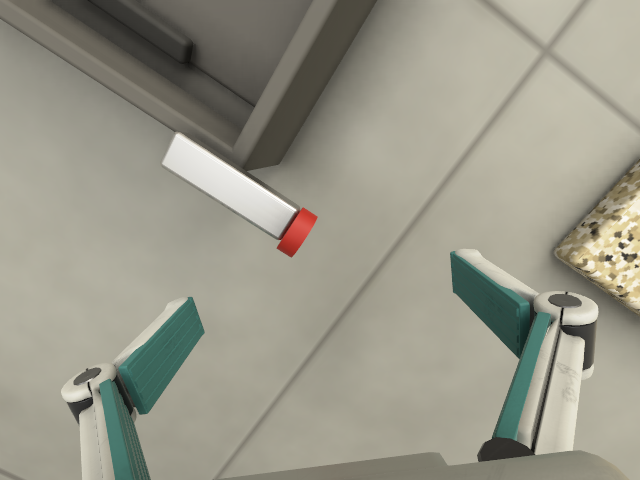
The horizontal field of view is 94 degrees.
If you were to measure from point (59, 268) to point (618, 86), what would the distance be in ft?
1.452

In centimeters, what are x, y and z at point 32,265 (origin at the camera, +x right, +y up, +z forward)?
(-24.4, -2.2, 25.4)

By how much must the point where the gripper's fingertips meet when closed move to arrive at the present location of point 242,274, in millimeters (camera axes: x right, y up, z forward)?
(-65, 2, 79)

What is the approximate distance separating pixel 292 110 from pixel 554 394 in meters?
0.148

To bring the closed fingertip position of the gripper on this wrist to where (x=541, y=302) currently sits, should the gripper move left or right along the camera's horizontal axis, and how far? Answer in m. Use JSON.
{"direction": "right", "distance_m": 0.075}

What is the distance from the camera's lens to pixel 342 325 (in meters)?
0.259

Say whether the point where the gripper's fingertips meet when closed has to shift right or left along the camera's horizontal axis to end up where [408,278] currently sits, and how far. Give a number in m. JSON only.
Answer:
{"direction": "right", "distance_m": 0.071}

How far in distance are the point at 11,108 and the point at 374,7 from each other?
0.879 feet

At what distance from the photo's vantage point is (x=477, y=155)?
21.6cm

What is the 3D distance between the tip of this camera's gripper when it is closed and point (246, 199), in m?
0.075

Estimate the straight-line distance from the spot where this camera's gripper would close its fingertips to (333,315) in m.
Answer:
0.094

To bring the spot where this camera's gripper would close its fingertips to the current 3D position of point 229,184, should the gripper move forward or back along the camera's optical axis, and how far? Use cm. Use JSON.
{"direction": "back", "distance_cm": 5.3}

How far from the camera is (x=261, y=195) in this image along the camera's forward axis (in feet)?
0.385

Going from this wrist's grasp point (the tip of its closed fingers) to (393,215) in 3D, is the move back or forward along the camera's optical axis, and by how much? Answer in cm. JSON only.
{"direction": "forward", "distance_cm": 6.1}

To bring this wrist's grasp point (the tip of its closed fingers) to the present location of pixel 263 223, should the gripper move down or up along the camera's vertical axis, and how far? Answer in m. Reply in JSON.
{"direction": "up", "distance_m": 0.037}

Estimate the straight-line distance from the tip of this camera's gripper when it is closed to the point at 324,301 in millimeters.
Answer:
86

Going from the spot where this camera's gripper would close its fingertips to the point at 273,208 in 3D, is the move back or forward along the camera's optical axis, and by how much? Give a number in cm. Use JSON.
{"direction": "back", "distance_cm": 5.1}

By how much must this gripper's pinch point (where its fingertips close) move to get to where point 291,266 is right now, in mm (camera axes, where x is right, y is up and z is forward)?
(-24, 8, 75)

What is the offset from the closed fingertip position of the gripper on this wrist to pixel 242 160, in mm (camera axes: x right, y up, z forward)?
(-33, 64, -44)

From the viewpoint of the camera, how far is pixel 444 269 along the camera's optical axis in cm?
24.1
